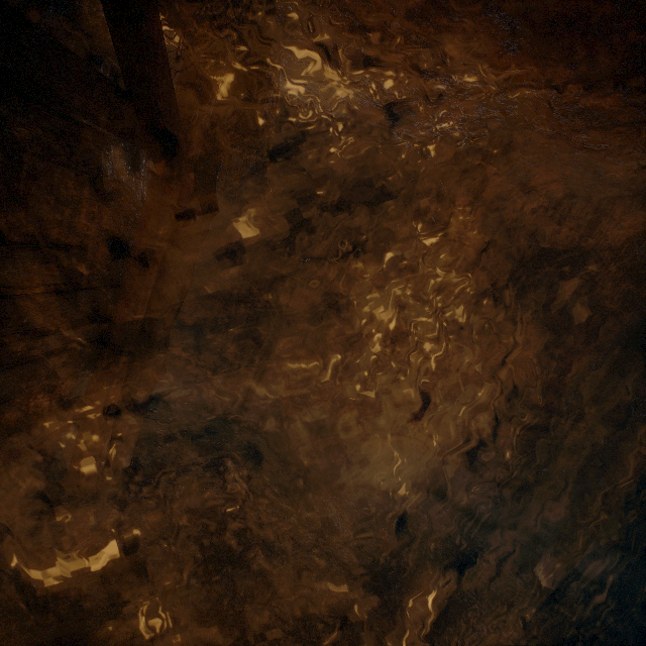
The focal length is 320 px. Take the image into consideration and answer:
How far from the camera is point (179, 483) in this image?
11.9ft

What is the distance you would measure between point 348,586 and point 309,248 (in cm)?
385

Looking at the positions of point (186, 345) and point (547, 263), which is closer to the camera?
point (547, 263)

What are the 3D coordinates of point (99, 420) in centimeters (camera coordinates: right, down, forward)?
(-193, 84, 279)

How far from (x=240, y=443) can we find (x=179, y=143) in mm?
3773

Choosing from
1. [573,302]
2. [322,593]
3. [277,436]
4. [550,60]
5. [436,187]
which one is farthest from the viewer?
[277,436]

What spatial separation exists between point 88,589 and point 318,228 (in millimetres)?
4190

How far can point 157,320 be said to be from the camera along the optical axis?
9.80 feet

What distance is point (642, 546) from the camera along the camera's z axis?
14.3ft

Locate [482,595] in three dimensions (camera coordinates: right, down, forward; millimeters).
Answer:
(1921, 3267, 3879)

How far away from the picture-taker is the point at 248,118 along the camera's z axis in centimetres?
279

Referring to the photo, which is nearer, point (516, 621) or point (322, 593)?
point (322, 593)

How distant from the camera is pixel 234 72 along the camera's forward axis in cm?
244

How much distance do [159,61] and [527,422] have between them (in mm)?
5388

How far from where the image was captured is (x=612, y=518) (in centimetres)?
483

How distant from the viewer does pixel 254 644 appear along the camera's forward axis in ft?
8.18

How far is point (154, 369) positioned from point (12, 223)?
1603 millimetres

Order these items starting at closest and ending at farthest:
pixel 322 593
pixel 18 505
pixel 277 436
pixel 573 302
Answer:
pixel 18 505
pixel 322 593
pixel 573 302
pixel 277 436

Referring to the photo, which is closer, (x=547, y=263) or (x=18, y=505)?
(x=18, y=505)

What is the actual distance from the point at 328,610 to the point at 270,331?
10.6 ft

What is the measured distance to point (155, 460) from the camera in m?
3.81

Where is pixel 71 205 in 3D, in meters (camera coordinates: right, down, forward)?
(-1.70, -0.80, 2.19)

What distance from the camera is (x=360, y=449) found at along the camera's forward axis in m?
4.64
